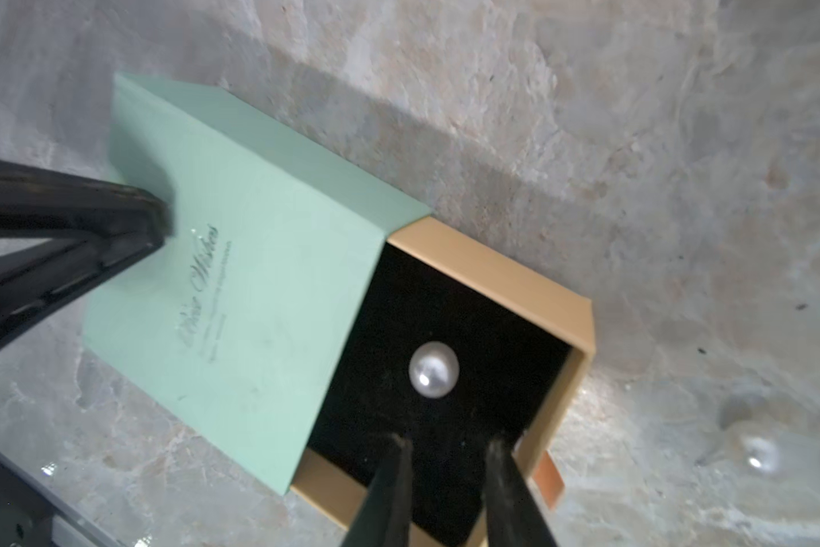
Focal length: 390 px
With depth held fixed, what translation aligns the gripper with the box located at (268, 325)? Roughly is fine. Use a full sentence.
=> The in-plane displacement between the gripper axis and the box located at (268, 325) amounts to 54 mm left and 18 mm up.
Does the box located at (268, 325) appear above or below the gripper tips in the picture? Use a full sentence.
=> The box located at (268, 325) appears above the gripper tips in the picture.
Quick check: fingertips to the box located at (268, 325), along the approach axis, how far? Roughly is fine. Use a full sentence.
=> The approach-axis offset between the TCP and the box located at (268, 325) is 27 mm.
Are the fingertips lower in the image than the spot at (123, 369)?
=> Yes.
